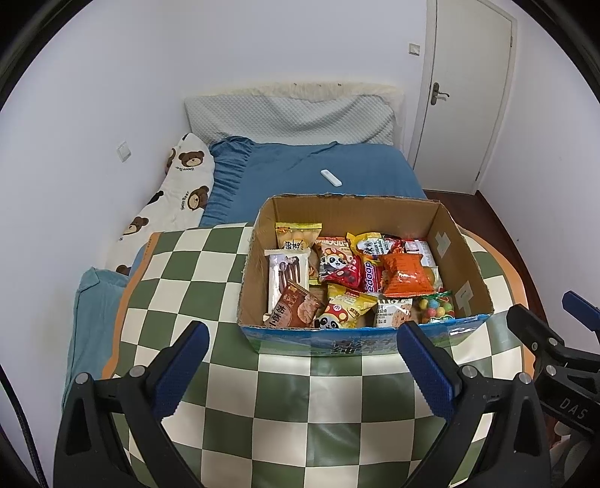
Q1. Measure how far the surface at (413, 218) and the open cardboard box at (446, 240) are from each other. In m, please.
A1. approximately 0.081m

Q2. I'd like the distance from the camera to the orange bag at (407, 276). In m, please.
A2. approximately 0.299m

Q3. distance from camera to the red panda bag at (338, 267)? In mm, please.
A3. approximately 372mm

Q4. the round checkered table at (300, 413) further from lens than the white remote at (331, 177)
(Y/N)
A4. N

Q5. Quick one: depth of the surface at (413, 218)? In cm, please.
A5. approximately 39.9cm

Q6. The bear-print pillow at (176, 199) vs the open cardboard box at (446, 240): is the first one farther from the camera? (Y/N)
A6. Y

